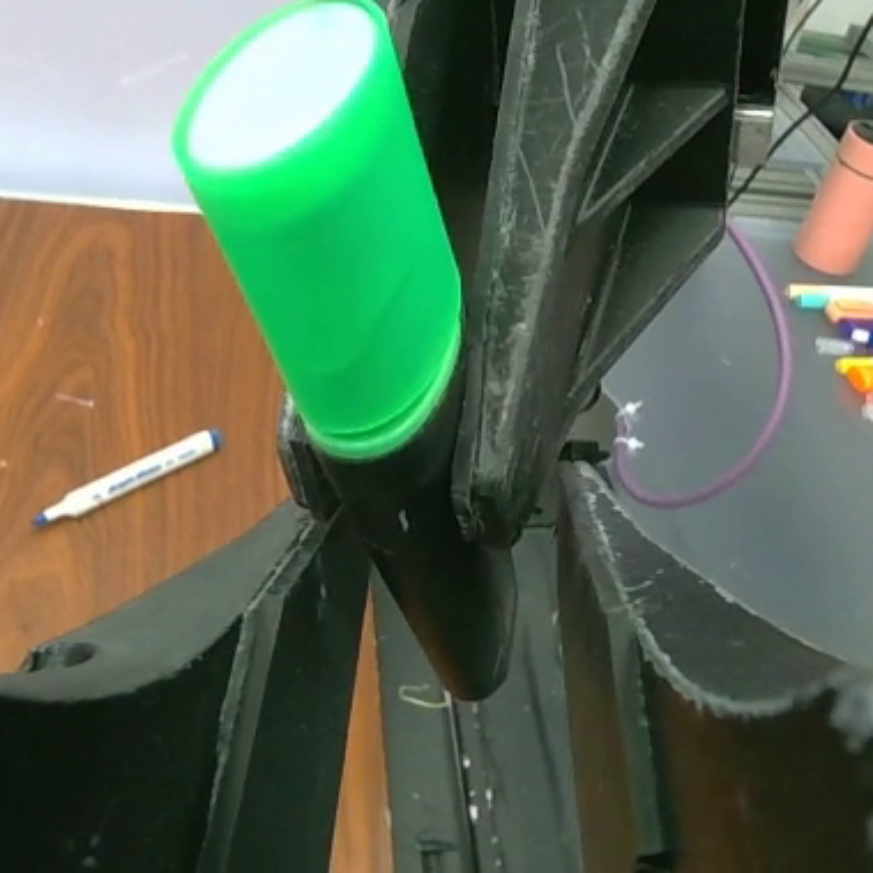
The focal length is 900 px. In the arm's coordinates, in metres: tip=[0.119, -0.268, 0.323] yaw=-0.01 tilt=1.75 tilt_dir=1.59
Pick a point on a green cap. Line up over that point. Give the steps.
Green cap: pixel (300, 160)
Spot straight below the gripper: (462, 478)
Gap right in the picture ≈ -0.022 m
Gap up in the picture ≈ -0.041 m (measured in the arm's xy plane; from this camera angle, the point appears above the landing spot)
Picture right, in the arm's axes = (cos(yaw), sin(yaw)) = (cos(-0.01), sin(-0.01)) = (1.000, -0.010)
Picture up, in the arm's axes = (-sin(yaw), cos(yaw)) = (0.010, 1.000)
Move = gap right × picture right + gap up × picture up = -0.022 × (1.000, -0.010) + (-0.041) × (0.010, 1.000) = (-0.022, -0.041) m
Target = tip + move = (0.119, -0.268) + (-0.022, -0.041) = (0.097, -0.309) m
Distance to move = √((-0.022)² + (-0.041)²) = 0.047 m
Lined up to begin with (within 0.02 m)? 0.047 ≥ 0.02, so no
